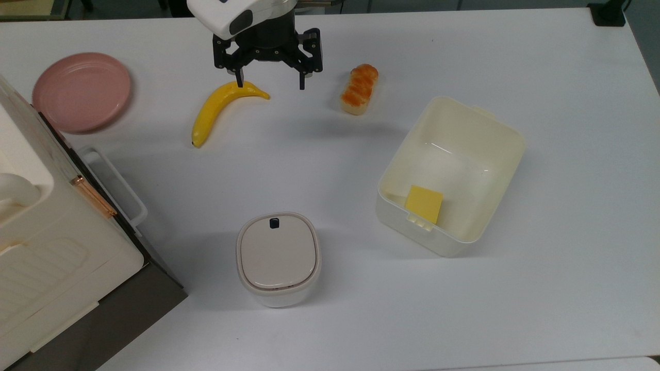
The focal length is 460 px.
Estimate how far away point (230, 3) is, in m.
0.494
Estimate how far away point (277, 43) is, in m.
0.578
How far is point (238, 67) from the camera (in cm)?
65.1
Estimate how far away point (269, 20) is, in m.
0.544
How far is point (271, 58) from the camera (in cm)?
63.7
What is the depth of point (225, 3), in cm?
49.5
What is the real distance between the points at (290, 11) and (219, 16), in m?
0.098
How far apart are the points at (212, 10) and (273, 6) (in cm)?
6.7
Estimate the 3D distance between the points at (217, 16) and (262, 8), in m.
0.051
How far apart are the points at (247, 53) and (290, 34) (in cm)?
6.9
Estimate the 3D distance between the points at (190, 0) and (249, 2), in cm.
6.9
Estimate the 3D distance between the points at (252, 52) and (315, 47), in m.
0.084
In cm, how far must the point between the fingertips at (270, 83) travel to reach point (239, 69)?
5.1
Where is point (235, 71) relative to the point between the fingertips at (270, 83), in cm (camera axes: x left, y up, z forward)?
4.5, 0.8, -3.9
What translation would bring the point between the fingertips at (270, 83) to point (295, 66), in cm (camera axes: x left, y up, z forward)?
-4.2, 1.2, -5.2
